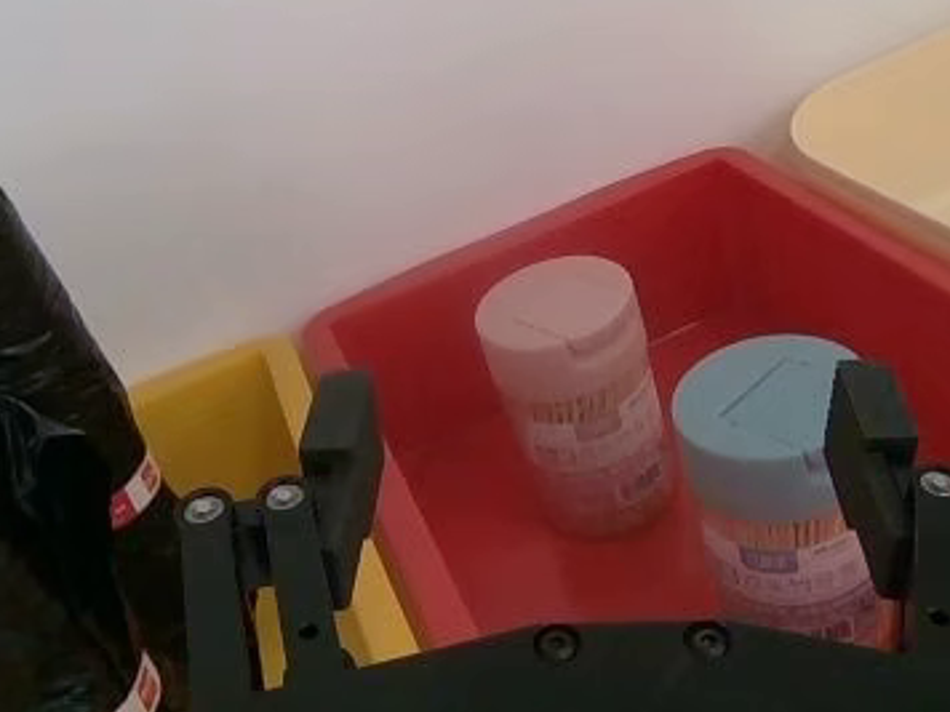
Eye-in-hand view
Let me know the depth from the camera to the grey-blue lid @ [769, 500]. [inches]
9.7 inches
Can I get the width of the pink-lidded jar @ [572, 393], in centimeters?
4.6 centimeters
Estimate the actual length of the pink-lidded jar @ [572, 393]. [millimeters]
91 millimeters
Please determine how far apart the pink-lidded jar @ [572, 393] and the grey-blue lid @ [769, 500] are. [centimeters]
8.3 centimeters
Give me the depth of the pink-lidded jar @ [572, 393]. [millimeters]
311 millimeters
